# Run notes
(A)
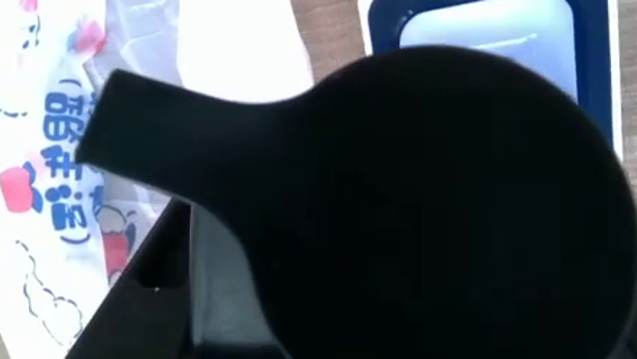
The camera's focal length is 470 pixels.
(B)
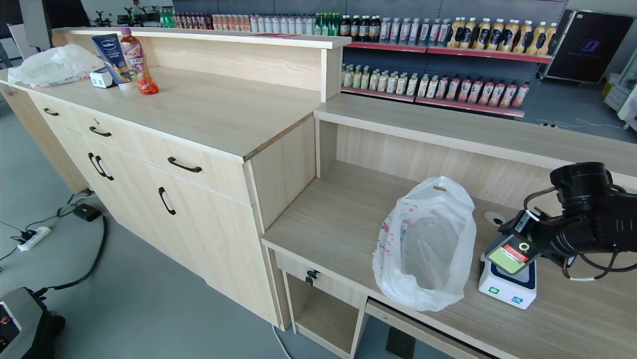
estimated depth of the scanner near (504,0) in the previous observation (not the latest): 17 centimeters
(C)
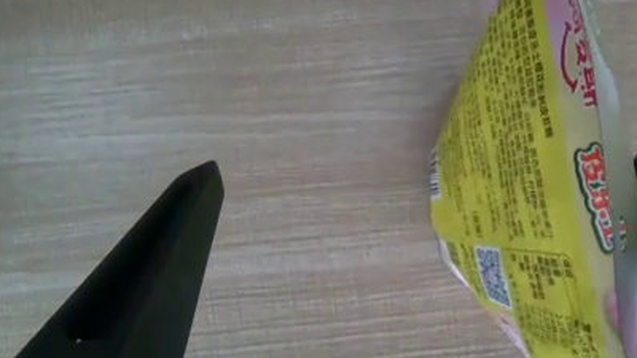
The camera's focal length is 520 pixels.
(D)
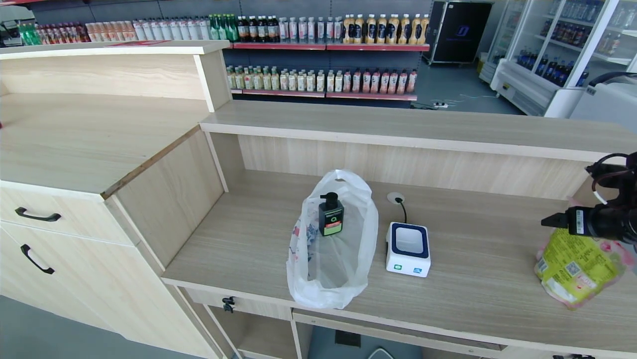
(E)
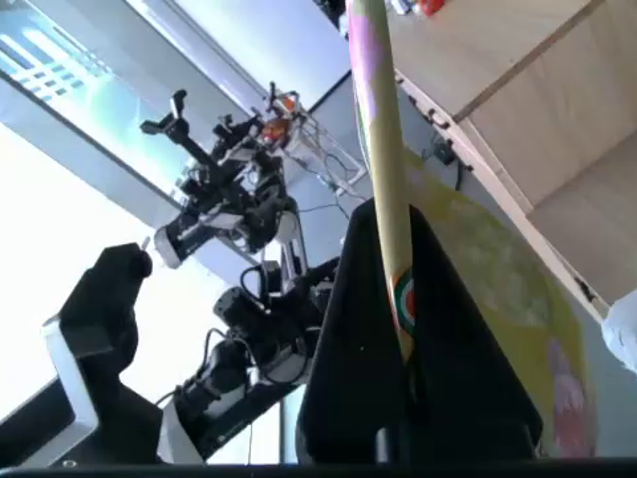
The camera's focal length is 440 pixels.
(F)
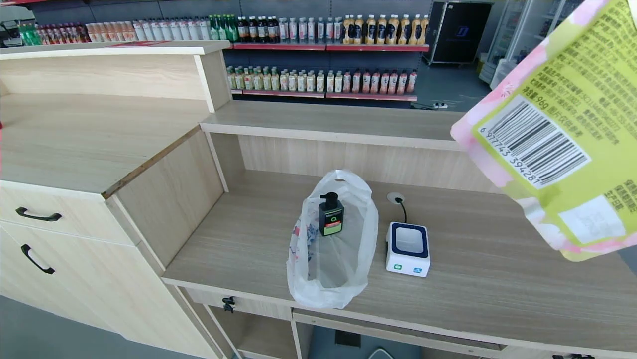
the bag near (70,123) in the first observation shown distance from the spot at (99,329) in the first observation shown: 26 centimeters
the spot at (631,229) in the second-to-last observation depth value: 62 centimeters
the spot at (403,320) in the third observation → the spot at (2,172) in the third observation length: 24 centimeters
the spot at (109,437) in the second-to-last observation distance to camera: 30 centimeters
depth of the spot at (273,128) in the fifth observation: 263 centimeters
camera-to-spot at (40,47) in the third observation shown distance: 30 centimeters
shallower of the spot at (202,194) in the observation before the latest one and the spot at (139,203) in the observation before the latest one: the spot at (202,194) in the observation before the latest one
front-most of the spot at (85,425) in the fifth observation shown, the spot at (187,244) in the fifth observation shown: the spot at (85,425) in the fifth observation shown
